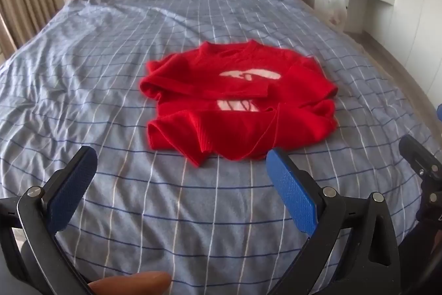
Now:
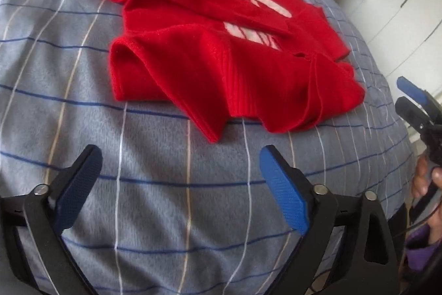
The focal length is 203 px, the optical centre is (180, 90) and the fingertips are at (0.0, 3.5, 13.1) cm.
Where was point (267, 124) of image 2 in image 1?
[227, 157]
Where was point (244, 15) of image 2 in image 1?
[231, 92]
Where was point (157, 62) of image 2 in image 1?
[168, 131]
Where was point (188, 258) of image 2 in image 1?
[178, 224]
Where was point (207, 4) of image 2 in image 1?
[205, 92]
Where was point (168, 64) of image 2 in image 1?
[172, 131]
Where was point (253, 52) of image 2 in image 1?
[224, 117]
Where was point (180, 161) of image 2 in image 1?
[179, 175]
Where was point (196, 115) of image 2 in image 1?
[187, 155]
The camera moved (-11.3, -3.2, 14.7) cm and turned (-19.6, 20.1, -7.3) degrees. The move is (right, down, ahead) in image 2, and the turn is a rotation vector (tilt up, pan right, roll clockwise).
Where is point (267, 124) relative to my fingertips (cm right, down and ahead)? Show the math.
In image 1: (227, 157)
Lens distortion: small
Corrected for the turn = (227, 157) rotated by (19.6, -20.1, 7.3) degrees = (150, 85)
Parallax in x = 150 - 267 = -117 px
Pixels from centre = 150 - 180 = -30 px
Depth = (focal length · move right - pixels from centre · move ahead) / parallax = (203 · (-11.3) - (-30) · 14.7) / (-117) = (-2293.9 - (-441)) / (-117) = -1852.9 / (-117) = 15.8 cm
Right of the camera ≈ 7.4 cm
Down from the camera ≈ 2.9 cm
From the fingertips = (right, down, depth) - fingertips = (7.4, 2.9, 15.8) - (0.0, 3.5, 13.1) = (7.4, -0.6, 2.7) cm
Between the fingers? no
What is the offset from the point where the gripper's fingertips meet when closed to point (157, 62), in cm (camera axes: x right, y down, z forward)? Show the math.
In image 1: (168, 131)
Lens distortion: small
Corrected for the turn = (168, 131) rotated by (19.6, -20.1, 7.3) degrees = (91, 54)
Parallax in x = 91 - 157 = -66 px
Pixels from centre = 91 - 180 = -89 px
Depth = (focal length · move right - pixels from centre · move ahead) / parallax = (203 · (-11.3) - (-89) · 14.7) / (-66) = (-2293.9 - (-1308.3)) / (-66) = -985.6 / (-66) = 14.9 cm
Right of the camera = (x - centre x) · depth / focal length = (157 - 180) · 14.9 / 203 = -1.7 cm
Down from the camera = (y - centre y) · depth / focal length = (62 - 90) · 14.9 / 203 = -2.1 cm
From the fingertips = (right, down, depth) - fingertips = (-1.7, -2.1, 14.9) - (0.0, 3.5, 13.1) = (-1.7, -5.6, 1.8) cm
Between the fingers? no
